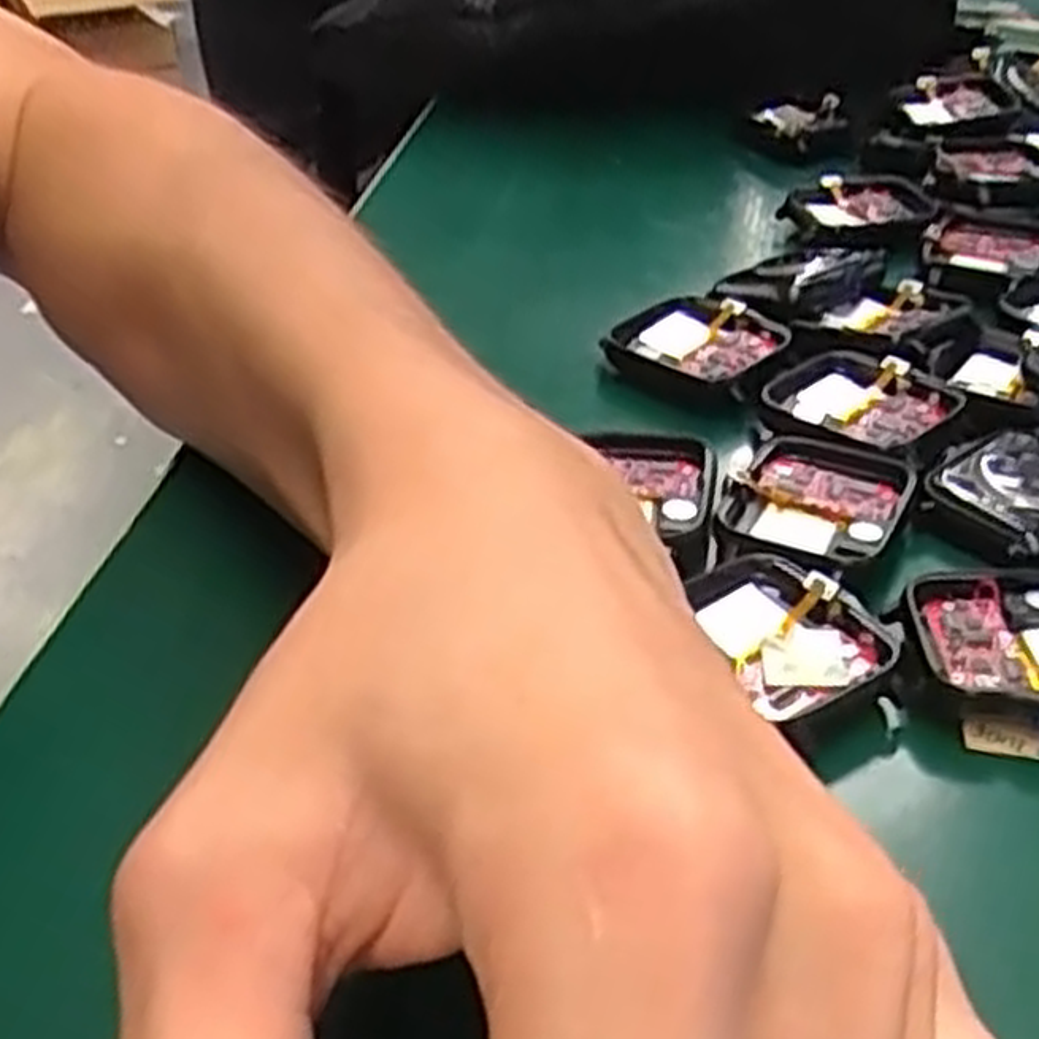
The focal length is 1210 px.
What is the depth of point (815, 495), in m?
0.264
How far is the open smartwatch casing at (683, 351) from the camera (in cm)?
32.2
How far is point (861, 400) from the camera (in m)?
0.289
